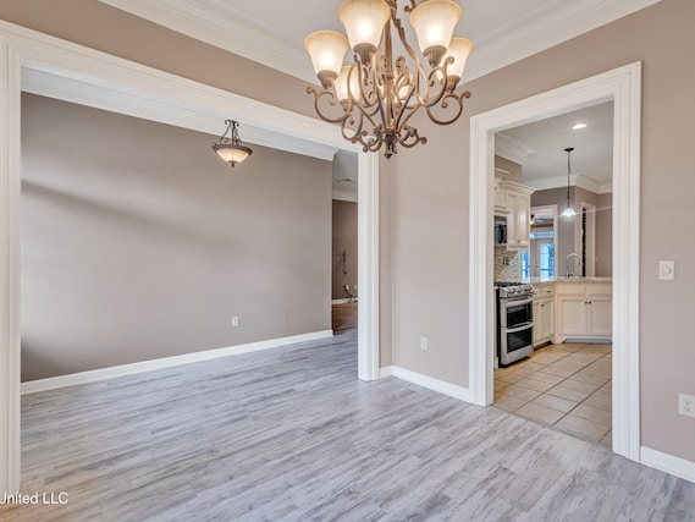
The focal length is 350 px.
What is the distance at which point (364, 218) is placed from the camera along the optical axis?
359cm

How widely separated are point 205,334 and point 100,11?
339cm

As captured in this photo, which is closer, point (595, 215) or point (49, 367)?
point (49, 367)

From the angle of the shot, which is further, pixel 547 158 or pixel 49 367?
pixel 547 158

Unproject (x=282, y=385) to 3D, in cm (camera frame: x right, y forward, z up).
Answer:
(-65, 356, -125)

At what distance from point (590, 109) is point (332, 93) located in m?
3.42

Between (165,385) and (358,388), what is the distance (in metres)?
1.94

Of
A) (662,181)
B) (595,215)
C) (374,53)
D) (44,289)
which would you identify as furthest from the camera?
(595,215)

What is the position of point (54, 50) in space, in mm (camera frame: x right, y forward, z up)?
(-1641, 2008, 1177)

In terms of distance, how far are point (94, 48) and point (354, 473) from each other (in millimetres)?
2976

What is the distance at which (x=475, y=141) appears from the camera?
3.01m

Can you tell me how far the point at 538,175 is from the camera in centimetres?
682

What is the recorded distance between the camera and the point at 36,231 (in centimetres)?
345

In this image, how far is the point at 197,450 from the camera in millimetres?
2386

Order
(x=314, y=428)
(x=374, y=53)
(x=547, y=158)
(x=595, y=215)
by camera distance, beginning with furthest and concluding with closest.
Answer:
(x=595, y=215) → (x=547, y=158) → (x=314, y=428) → (x=374, y=53)

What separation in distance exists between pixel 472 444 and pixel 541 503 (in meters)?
0.61

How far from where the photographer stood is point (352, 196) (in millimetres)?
9937

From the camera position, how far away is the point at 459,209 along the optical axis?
316 centimetres

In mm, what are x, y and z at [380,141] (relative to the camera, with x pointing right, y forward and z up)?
(176, 1879, 635)

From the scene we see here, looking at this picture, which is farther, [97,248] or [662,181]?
[97,248]

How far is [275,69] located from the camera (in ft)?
9.55

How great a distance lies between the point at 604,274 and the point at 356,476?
735 centimetres

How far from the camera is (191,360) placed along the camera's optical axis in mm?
4364
